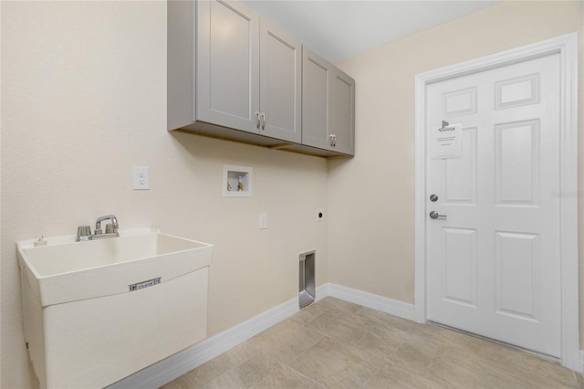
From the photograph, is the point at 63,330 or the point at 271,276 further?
the point at 271,276

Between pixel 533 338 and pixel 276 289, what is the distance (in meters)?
1.85

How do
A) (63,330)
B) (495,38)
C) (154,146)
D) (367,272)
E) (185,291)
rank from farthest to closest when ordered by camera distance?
(367,272)
(495,38)
(154,146)
(185,291)
(63,330)

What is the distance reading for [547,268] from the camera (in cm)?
179

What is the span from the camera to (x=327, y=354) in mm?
1818

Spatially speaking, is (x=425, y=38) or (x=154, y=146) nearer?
(x=154, y=146)

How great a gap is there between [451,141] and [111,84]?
2.35 metres

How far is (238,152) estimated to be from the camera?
6.47 ft

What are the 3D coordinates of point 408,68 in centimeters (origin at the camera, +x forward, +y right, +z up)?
(233, 101, 109)

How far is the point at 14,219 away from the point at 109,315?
2.24 feet

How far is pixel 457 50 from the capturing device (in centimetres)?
210

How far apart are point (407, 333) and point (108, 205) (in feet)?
7.30

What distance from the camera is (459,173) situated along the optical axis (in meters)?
2.12

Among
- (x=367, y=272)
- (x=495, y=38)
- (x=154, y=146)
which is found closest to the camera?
(x=154, y=146)

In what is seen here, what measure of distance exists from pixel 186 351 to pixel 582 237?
2547 millimetres

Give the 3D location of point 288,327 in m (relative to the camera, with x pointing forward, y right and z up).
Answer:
(2.19, -0.03, -1.08)

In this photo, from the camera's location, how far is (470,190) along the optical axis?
2084 mm

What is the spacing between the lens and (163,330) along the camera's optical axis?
1.01m

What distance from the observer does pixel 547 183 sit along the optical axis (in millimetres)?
1782

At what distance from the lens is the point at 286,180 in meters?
2.37

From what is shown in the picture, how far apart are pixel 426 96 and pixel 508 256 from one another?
4.56 feet

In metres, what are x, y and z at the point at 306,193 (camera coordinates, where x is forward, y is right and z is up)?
(2.59, 0.14, 0.01)

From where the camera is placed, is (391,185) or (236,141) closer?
(236,141)
